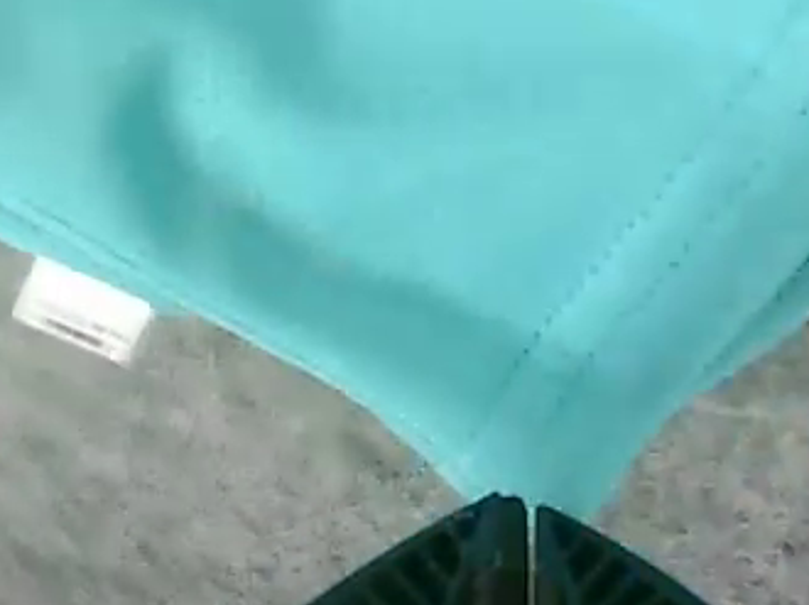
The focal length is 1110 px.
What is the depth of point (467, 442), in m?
0.164
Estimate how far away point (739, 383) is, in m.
0.174
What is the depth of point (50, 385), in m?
0.188
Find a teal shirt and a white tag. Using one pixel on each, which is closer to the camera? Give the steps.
Teal shirt: at (508, 86), depth ~ 14.4 cm
White tag: at (60, 302), depth ~ 17.9 cm
Depths: 14.4 < 17.9
Closer to the camera: teal shirt
